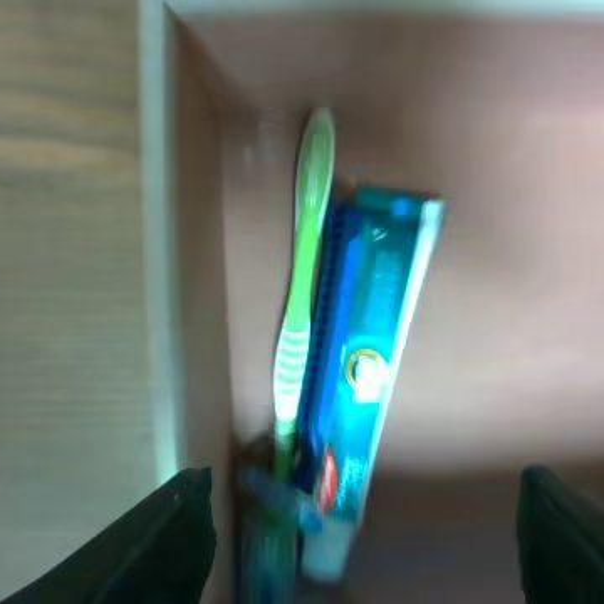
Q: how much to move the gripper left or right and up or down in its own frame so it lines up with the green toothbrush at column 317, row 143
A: 0.012m left / 0.037m up.
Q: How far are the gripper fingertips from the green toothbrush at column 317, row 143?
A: 0.140m.
